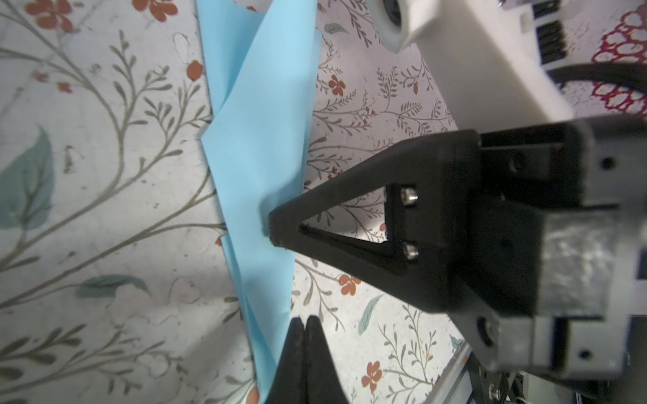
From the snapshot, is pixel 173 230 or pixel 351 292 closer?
pixel 173 230

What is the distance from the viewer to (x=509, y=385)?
23.7 centimetres

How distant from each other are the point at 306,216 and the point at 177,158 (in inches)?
2.41

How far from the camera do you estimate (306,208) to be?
0.103 m

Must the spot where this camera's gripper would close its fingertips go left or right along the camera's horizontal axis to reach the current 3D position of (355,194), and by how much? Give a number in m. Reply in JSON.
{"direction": "right", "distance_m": 0.022}

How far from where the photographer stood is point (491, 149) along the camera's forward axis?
7.7 centimetres

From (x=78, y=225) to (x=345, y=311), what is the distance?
0.137m

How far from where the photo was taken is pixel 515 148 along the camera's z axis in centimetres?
6.8

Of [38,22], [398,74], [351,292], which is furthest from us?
[398,74]

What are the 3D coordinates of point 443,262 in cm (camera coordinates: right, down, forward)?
(5.2, 2.2, 8.4)

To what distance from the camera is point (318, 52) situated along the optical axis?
0.148 m

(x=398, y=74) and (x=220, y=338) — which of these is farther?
(x=398, y=74)

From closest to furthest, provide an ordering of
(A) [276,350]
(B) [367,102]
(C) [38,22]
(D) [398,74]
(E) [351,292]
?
1. (C) [38,22]
2. (A) [276,350]
3. (E) [351,292]
4. (B) [367,102]
5. (D) [398,74]

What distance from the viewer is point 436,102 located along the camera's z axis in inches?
9.16

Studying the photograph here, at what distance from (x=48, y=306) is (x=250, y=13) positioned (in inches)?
5.80

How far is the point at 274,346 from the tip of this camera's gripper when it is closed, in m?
0.032

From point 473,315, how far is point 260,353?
0.093m

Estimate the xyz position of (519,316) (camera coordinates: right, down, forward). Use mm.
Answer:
(59, 30, 62)

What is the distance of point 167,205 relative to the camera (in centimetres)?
9.5

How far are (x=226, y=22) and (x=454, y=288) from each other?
153 mm

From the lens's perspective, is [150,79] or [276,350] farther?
[276,350]

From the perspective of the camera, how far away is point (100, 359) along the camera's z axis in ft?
0.264

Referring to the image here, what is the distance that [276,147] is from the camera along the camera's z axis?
114mm

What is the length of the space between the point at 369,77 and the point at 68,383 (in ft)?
0.720

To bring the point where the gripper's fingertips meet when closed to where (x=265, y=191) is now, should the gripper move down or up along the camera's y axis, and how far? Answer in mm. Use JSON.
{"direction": "up", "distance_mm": 55}

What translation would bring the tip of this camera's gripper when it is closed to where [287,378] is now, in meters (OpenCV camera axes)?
(-0.004, -0.004, -0.030)

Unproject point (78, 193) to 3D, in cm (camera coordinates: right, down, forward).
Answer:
(-8.0, -0.2, 8.0)
